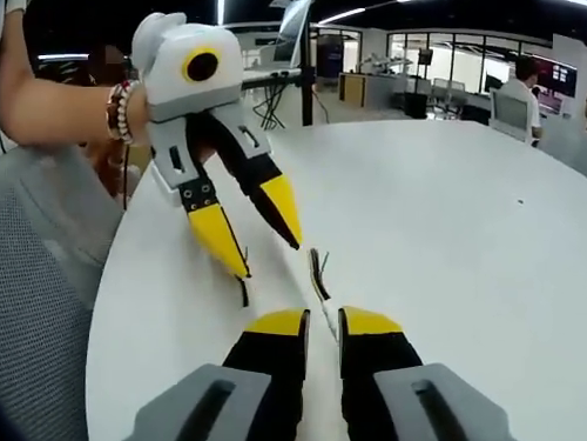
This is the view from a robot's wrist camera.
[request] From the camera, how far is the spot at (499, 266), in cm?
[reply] 19.3cm
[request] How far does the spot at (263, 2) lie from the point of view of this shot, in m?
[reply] 3.940m
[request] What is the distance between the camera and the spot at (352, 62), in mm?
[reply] 5475mm
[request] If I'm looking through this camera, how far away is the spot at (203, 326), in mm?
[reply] 176mm
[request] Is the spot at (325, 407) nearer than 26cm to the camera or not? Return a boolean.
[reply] True
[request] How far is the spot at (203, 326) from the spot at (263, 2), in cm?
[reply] 621.4cm
